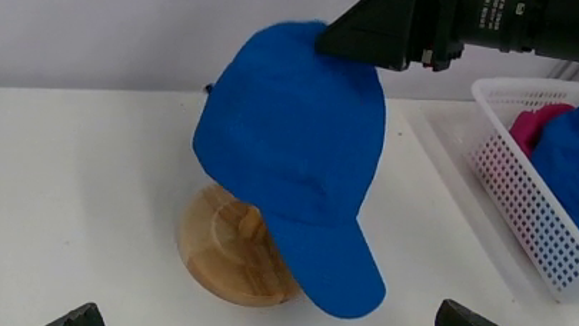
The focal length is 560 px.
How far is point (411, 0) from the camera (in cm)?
37.4
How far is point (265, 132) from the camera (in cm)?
42.0
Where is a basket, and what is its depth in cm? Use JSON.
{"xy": [528, 238], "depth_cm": 72.0}
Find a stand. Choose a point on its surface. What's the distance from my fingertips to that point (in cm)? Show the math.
Where the fingertips would meet: pixel (266, 314), depth: about 14.9 cm
Stand: pixel (225, 250), depth: about 57.1 cm
Forward = object depth - fingertip depth = 57.1 - 14.9 = 42.2 cm
Right of the fingertips: about -4.8 cm
Down from the fingertips: about -1.4 cm
Distance = sqrt(forward^2 + right^2 + down^2) = sqrt(42.2^2 + (-4.8)^2 + (-1.4)^2) = 42.5 cm
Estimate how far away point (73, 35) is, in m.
0.63
